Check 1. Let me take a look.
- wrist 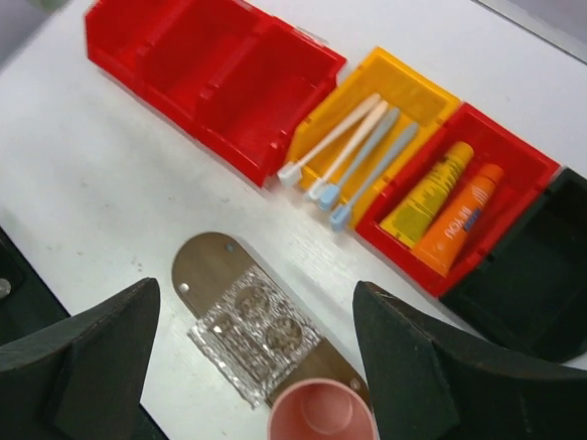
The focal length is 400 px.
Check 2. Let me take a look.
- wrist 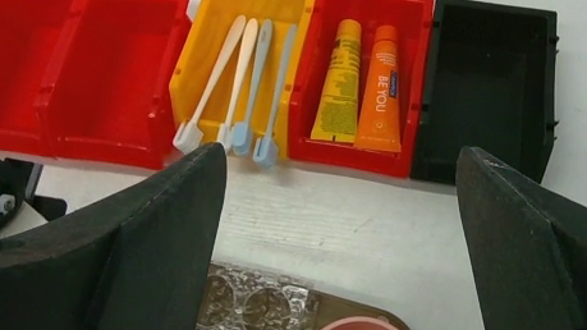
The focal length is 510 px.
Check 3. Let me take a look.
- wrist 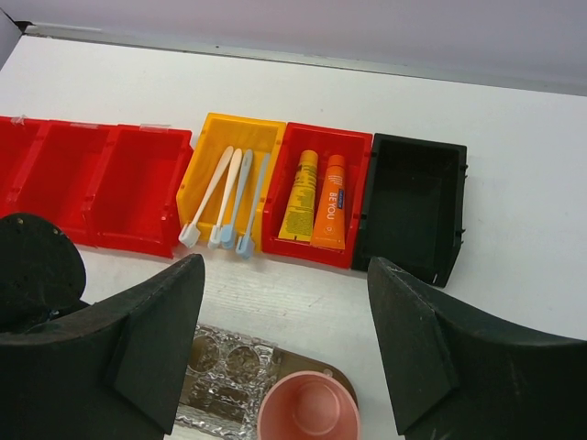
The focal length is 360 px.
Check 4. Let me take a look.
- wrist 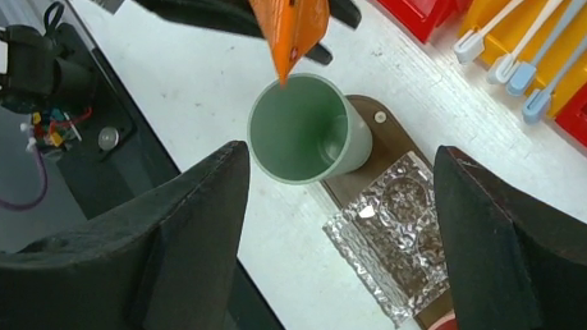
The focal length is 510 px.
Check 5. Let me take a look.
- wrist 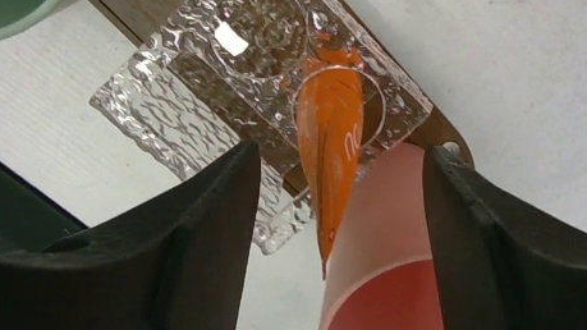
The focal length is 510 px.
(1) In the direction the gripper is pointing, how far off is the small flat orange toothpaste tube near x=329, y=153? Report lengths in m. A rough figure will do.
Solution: The approach depth from the fingertips to the small flat orange toothpaste tube near x=329, y=153 is about 0.01 m.
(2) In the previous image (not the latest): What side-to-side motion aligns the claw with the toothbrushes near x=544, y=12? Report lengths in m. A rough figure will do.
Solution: To be in line with the toothbrushes near x=544, y=12, the fingertips should slide 0.19 m to the right.
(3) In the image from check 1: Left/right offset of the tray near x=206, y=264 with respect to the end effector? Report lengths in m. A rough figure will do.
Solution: Lining my fingers up with the tray near x=206, y=264 takes a sideways move of 0.07 m to the left.
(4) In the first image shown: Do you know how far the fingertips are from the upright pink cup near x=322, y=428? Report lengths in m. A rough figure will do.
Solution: The upright pink cup near x=322, y=428 sits 0.30 m from the gripper's fingertips.
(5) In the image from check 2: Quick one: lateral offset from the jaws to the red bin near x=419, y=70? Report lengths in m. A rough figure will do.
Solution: To be in line with the red bin near x=419, y=70, the fingertips should slide 0.07 m to the right.
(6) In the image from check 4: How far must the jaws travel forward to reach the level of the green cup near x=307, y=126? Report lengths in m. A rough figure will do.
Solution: The forward offset of the green cup near x=307, y=126 from the gripper's fingertips along the gripper's axis is 0.21 m.
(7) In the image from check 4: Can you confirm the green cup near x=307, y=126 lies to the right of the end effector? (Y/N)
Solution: N
